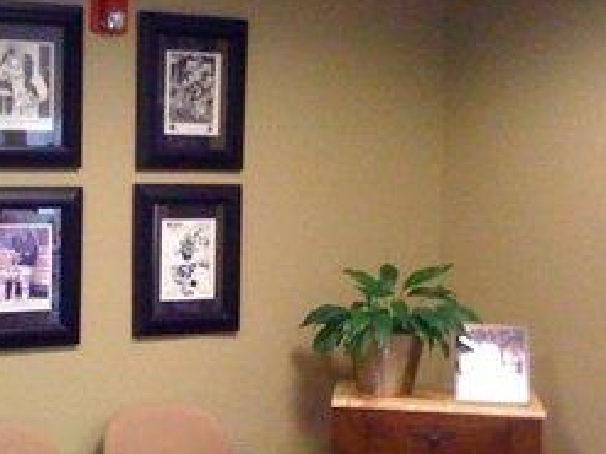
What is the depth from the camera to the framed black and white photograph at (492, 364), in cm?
427.0
